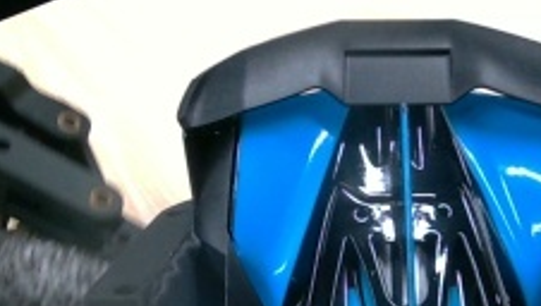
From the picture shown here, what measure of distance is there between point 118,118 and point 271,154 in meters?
0.298

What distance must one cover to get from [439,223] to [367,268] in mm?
12

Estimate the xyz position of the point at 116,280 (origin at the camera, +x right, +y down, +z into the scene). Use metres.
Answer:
(-0.018, 0.016, 0.065)

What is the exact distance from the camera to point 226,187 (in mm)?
77

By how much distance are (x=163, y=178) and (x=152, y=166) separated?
0.046ft

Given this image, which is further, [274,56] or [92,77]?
[92,77]

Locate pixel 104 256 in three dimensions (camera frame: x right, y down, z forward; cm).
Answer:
(-3.6, 2.3, 12.0)

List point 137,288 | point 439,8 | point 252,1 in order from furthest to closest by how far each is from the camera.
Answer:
point 252,1, point 439,8, point 137,288

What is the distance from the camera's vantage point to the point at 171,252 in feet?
0.238

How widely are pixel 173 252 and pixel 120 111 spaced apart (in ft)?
1.002

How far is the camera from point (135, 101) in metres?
0.368

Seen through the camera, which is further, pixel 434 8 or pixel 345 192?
pixel 434 8

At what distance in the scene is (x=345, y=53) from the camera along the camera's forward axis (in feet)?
0.255

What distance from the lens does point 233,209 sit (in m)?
0.076

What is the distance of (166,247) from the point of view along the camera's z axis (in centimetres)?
7.4

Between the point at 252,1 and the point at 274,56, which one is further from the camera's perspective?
the point at 252,1

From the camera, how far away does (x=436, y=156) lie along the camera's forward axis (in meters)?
0.074

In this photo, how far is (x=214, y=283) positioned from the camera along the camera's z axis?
0.242 ft

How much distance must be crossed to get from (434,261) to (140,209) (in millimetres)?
244

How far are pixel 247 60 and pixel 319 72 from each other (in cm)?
1.1

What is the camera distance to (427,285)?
0.068 m

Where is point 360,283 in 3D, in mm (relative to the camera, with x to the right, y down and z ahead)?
(13, 18, 71)

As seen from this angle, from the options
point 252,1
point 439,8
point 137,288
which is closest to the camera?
point 137,288
